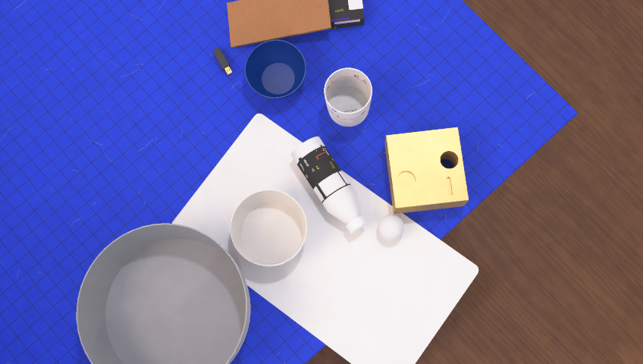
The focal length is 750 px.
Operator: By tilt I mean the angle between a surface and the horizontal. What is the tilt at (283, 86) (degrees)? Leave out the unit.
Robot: 0
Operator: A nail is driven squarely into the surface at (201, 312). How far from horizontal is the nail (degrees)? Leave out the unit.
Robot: 90
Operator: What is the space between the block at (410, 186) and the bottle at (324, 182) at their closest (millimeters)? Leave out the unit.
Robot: 45
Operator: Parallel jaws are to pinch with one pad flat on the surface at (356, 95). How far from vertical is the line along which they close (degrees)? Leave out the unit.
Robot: 0
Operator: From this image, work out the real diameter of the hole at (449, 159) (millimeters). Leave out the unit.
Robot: 27
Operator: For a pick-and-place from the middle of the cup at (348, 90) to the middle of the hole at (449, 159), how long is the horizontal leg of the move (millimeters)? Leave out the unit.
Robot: 181
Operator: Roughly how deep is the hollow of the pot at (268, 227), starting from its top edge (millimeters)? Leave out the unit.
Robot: 53
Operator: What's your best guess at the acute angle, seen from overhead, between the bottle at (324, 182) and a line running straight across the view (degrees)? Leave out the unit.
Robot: 58
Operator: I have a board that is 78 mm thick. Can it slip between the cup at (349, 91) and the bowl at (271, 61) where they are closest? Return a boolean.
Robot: False
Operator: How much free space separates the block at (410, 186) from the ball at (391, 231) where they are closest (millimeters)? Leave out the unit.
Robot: 5
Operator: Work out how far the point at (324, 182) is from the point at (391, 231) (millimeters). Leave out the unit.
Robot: 125
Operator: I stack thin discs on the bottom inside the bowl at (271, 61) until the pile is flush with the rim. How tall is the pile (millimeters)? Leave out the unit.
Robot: 45
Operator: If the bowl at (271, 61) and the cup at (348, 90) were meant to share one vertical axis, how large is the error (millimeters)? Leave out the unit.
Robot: 123
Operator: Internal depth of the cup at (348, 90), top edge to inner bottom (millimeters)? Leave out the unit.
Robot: 73
